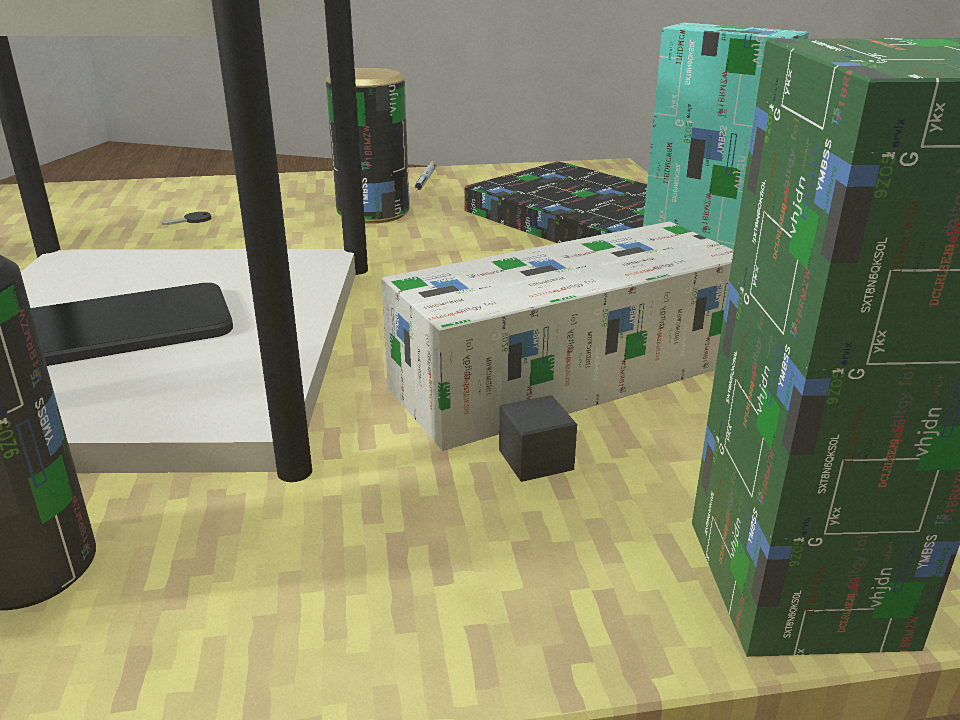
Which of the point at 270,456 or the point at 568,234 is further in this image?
the point at 568,234

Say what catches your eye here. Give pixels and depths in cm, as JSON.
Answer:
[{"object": "key", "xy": [190, 218], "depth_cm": 73.9}]

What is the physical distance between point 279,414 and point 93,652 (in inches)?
4.85

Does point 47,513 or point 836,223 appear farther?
point 47,513

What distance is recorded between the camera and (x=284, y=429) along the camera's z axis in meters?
0.389

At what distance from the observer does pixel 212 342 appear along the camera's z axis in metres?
0.495

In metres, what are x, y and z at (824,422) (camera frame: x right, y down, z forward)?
(0.107, 0.019, 0.260)

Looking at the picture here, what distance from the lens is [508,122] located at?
338.7 cm

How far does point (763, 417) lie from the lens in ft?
0.942

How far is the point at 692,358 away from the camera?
1.598 ft

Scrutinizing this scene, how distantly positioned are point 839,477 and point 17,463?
286 millimetres

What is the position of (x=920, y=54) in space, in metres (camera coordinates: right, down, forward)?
(0.130, -0.090, 0.248)

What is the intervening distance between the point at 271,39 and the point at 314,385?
3413mm

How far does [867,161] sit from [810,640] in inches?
6.98

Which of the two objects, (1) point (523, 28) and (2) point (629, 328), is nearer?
(2) point (629, 328)

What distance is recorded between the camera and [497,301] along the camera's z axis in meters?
0.421

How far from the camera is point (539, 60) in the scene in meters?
3.244

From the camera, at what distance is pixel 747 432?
30.3cm
